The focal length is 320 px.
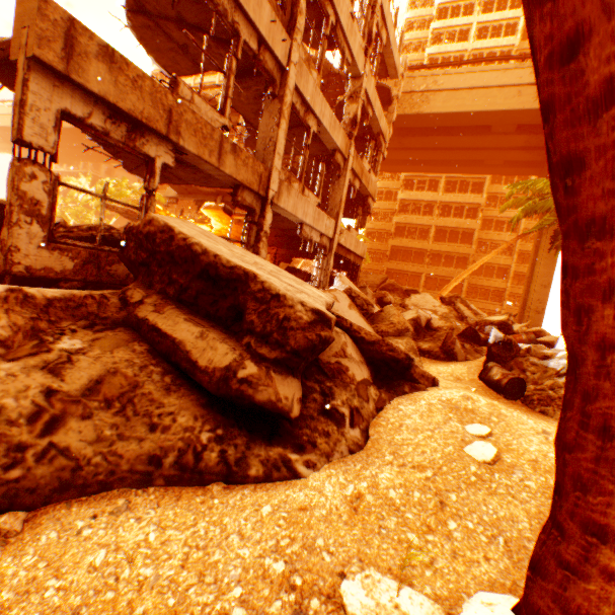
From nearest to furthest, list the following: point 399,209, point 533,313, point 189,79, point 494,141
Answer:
1. point 533,313
2. point 494,141
3. point 399,209
4. point 189,79

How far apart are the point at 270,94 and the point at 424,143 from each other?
2596 centimetres

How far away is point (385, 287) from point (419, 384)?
17202 millimetres

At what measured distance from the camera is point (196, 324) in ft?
11.5

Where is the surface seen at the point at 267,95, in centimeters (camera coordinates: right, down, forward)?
(-95, -514, 797)

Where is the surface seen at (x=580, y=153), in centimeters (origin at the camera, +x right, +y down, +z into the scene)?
(92, -52, 109)

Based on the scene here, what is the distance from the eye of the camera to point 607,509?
1.28 meters

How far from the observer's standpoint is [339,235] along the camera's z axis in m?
13.2

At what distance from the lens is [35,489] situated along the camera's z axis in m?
2.33

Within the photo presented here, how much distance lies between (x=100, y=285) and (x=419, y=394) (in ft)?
17.6

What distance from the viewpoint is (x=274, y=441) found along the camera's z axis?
311cm

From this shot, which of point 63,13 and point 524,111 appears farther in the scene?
point 524,111

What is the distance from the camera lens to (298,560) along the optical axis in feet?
6.71

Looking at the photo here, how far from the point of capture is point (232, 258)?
3.85 m

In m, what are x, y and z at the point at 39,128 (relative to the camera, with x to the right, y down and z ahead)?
(-3.10, -2.07, 3.81)

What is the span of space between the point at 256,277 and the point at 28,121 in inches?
123

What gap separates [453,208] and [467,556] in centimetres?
4328

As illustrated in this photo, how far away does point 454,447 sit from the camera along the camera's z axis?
3.52 m

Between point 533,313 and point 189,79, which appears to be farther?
point 189,79

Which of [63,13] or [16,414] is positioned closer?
[16,414]

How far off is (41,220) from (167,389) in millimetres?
2778

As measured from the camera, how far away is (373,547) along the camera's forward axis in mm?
2190

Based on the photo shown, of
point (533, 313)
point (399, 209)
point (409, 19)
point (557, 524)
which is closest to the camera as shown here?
point (557, 524)
